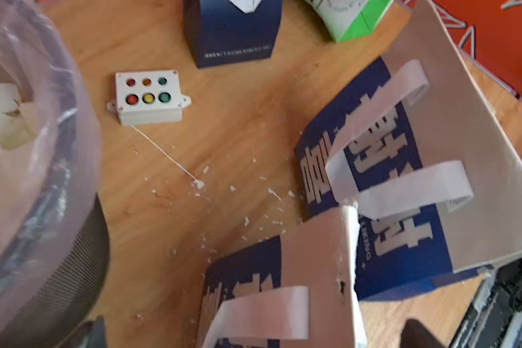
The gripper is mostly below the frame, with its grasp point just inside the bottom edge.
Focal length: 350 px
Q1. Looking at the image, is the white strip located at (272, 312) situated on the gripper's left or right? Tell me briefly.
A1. Hmm, right.

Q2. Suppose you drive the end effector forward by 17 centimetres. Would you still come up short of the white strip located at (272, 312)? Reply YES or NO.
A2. NO

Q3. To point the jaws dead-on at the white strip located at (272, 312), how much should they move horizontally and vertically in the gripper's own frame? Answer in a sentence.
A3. Move 1.2 centimetres right and 9.7 centimetres down.

